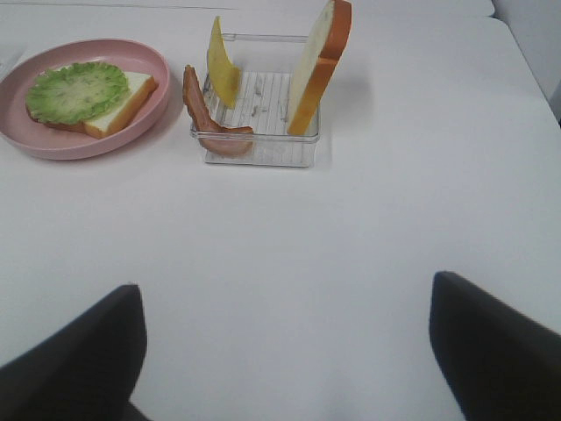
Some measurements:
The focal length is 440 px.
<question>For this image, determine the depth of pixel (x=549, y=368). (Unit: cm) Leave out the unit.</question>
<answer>7.3</answer>
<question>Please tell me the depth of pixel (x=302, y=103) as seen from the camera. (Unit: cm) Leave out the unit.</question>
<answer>46.1</answer>
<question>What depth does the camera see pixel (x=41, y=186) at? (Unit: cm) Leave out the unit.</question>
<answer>46.2</answer>
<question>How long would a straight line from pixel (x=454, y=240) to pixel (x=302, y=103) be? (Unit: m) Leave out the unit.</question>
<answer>0.203</answer>
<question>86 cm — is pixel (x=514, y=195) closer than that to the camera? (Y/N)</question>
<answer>Y</answer>
